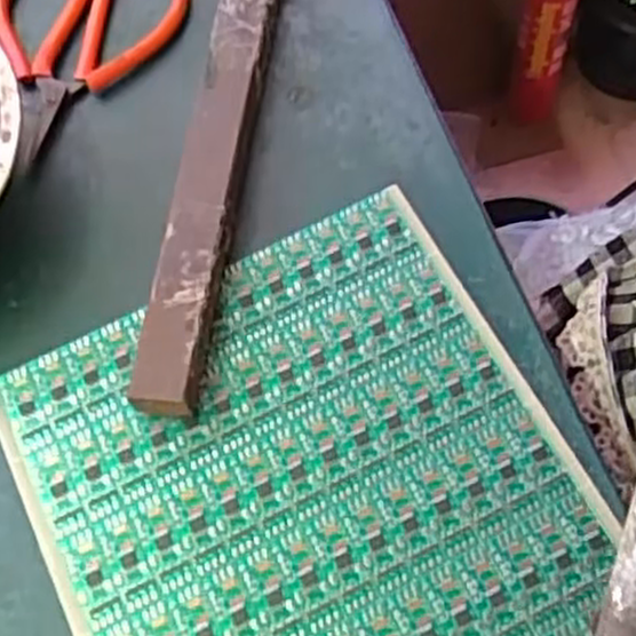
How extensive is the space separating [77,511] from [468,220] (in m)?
0.170

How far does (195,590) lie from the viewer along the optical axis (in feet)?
0.937

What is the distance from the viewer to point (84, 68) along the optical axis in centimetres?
38.0

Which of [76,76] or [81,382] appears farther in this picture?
[76,76]

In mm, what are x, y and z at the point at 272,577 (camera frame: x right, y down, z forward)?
(-14, 81, 285)

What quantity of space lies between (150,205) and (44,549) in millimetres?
136

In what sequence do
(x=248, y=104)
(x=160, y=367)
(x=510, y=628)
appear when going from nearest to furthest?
1. (x=510, y=628)
2. (x=160, y=367)
3. (x=248, y=104)

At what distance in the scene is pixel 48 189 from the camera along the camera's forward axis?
36.1cm

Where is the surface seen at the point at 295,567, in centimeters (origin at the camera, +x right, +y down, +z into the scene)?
(-0.7, 7.9, 28.6)

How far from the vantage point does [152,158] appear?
370mm

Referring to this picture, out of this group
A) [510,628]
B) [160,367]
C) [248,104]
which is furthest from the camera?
[248,104]

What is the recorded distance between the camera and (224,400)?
0.312 m

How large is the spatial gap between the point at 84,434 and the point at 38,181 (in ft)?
0.361

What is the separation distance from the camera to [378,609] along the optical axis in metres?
0.277

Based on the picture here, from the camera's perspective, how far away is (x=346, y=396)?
30.9 cm

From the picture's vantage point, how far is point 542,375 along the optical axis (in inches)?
12.06

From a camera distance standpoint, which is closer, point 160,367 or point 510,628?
point 510,628

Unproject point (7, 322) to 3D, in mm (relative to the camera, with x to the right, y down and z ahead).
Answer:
(-113, 2, 335)

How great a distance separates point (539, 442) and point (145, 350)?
0.133 m

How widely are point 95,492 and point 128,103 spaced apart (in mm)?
163

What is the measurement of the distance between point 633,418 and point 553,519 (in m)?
0.081

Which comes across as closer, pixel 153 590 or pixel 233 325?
pixel 153 590

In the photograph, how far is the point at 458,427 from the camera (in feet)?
0.986
